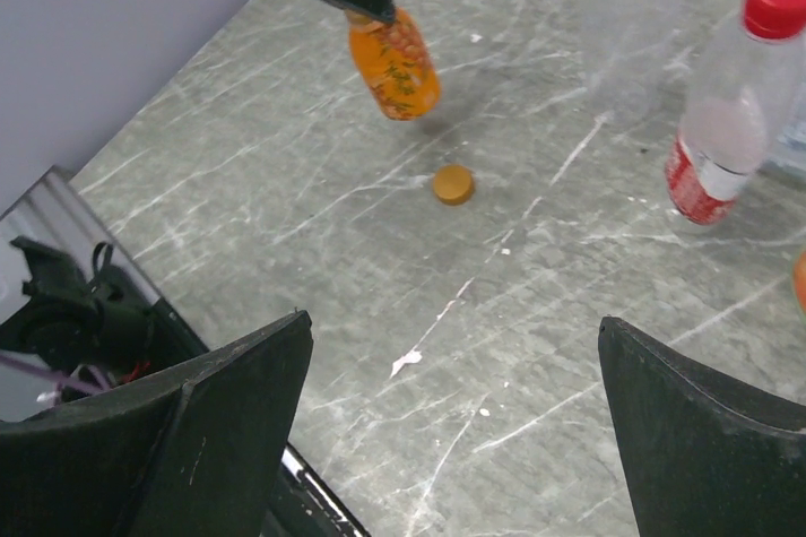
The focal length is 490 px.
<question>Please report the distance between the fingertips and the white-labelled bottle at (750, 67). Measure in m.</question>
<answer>roughly 0.221m</answer>
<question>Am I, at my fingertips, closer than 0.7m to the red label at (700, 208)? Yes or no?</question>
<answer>yes</answer>
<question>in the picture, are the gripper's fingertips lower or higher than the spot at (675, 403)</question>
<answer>higher</answer>
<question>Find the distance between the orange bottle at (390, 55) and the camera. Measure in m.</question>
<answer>roughly 0.410m</answer>
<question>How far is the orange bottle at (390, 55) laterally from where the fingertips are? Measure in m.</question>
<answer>0.063m left</answer>
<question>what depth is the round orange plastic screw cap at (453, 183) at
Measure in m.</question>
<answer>roughly 0.476m</answer>
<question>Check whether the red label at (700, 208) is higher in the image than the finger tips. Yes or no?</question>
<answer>yes</answer>
